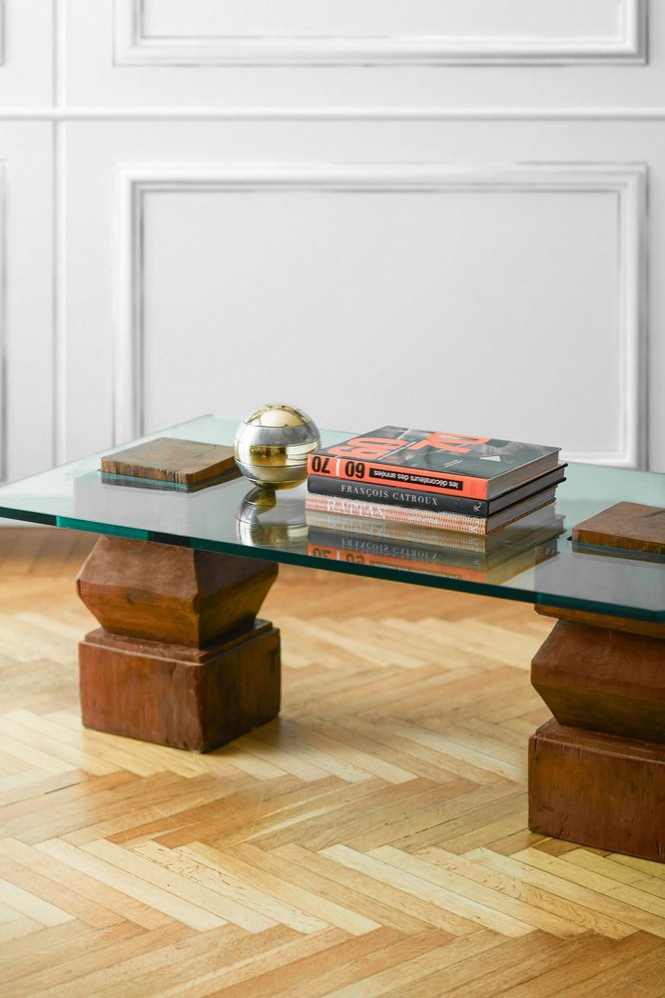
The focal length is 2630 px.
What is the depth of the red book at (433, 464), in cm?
406.8
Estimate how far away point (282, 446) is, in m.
4.187
